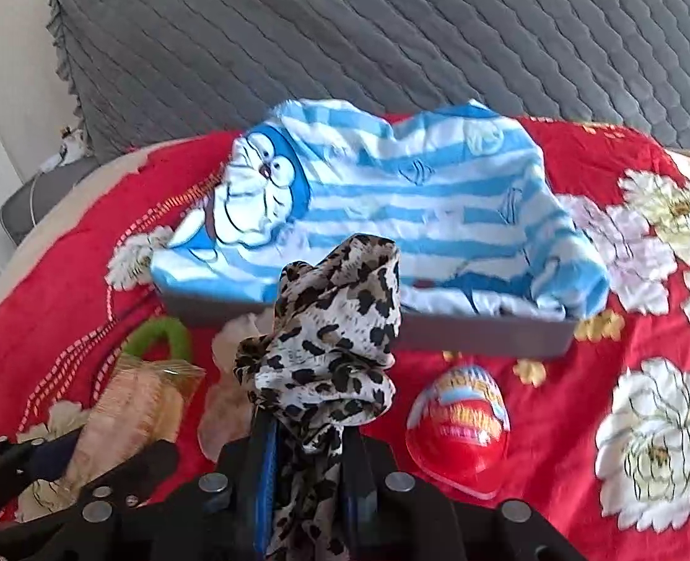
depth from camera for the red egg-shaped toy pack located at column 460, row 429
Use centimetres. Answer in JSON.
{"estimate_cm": 15.8}

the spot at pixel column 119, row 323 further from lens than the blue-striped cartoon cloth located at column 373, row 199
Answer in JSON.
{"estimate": false}

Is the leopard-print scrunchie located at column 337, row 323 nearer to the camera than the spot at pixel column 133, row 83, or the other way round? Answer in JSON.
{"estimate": "leopard-print scrunchie located at column 337, row 323"}

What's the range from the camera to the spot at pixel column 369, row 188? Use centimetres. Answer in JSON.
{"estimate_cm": 38.8}

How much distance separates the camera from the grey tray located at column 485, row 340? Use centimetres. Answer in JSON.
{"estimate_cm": 21.7}

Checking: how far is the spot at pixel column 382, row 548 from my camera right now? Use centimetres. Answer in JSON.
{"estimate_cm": 6.1}

